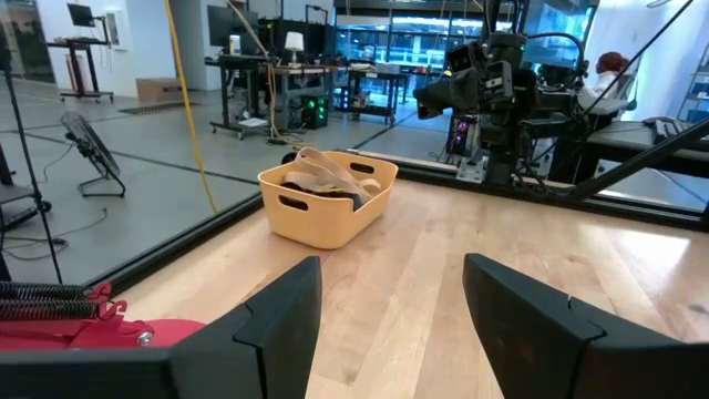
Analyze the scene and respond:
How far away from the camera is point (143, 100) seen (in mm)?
5808

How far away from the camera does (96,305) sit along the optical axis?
7.55 inches

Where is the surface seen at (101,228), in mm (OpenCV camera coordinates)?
(-1530, 154, 2122)

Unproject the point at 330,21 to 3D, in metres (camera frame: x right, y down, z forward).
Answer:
(-0.358, -2.418, 4.762)

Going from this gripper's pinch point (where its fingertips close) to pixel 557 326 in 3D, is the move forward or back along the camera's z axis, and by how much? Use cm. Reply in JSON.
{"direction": "back", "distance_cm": 4.6}

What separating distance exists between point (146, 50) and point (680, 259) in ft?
22.403

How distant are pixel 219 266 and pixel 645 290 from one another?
50.2 cm

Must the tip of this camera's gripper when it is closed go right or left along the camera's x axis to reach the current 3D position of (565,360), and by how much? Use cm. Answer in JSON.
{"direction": "right", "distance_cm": 2.6}

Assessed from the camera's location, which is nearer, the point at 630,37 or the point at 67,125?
the point at 67,125

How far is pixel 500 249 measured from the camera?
0.497 meters

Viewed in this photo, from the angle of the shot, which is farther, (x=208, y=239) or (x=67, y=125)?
(x=67, y=125)

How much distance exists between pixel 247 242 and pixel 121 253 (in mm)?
1834

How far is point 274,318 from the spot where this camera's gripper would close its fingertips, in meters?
0.050

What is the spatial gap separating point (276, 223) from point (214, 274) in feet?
0.348

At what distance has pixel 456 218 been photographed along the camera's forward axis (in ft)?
1.921

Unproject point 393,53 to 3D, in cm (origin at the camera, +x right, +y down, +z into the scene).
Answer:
(48.1, -197.8, 474.4)

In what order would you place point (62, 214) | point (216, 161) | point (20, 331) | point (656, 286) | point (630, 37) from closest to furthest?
point (20, 331) → point (656, 286) → point (62, 214) → point (216, 161) → point (630, 37)

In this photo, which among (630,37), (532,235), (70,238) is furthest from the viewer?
(630,37)

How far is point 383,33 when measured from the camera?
4.694 meters

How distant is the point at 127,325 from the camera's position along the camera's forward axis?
0.219m

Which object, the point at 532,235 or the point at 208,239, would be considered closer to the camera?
the point at 208,239

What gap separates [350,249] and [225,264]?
15.3 cm

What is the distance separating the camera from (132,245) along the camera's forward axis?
198.0 cm

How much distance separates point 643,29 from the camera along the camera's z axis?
4.054m

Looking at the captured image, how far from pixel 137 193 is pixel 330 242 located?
2723 millimetres

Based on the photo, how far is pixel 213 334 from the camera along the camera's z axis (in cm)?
6.1

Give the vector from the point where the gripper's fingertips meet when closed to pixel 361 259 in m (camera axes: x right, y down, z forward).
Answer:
(-0.005, 0.051, 0.335)
